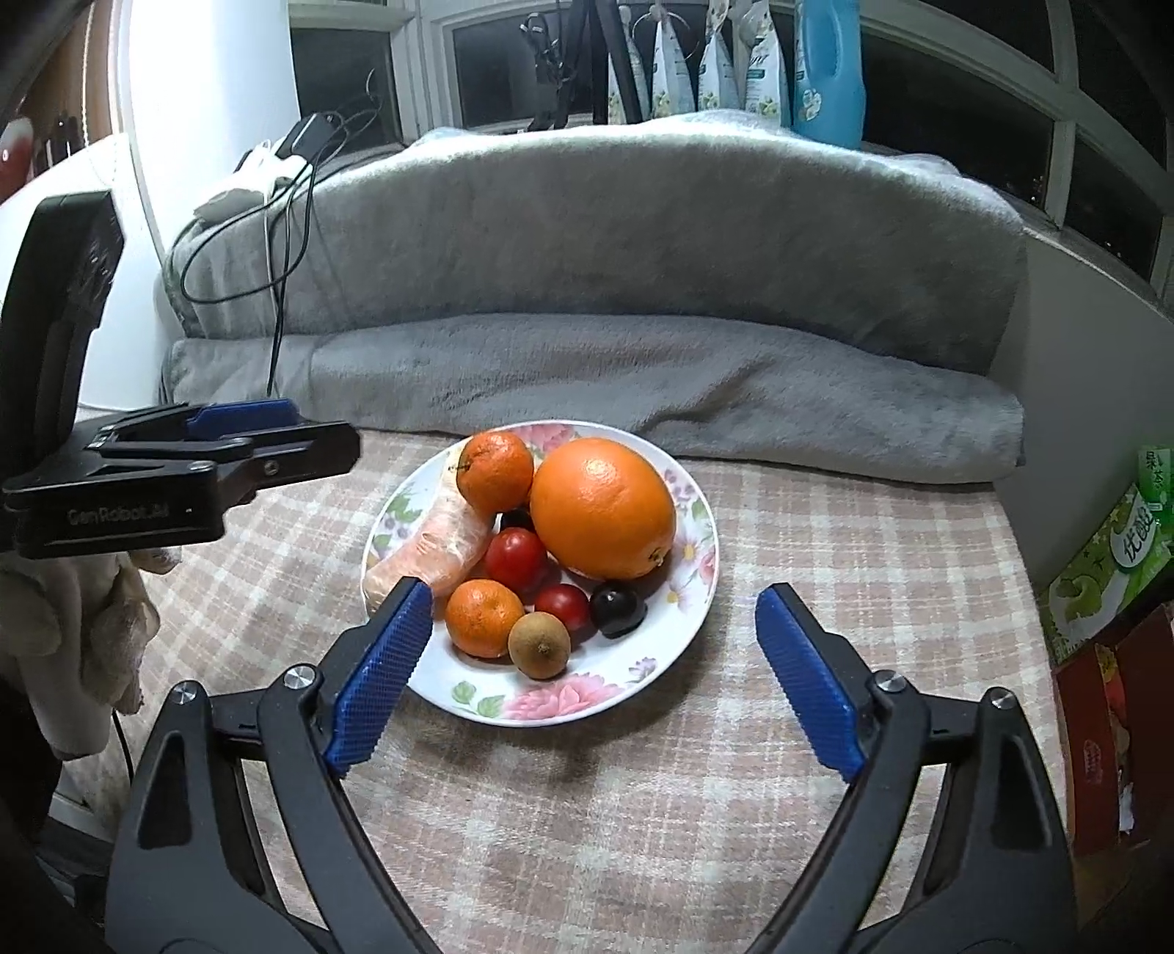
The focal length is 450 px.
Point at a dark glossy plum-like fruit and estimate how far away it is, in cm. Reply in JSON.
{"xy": [616, 608], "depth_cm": 19.3}
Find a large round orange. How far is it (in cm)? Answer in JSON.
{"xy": [602, 508], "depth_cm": 19.0}
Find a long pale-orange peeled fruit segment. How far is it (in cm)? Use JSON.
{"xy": [433, 550], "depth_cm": 21.1}
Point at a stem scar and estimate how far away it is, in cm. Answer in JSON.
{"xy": [464, 466], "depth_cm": 21.5}
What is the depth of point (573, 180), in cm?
23.6
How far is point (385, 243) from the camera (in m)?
0.283
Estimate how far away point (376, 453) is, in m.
0.322
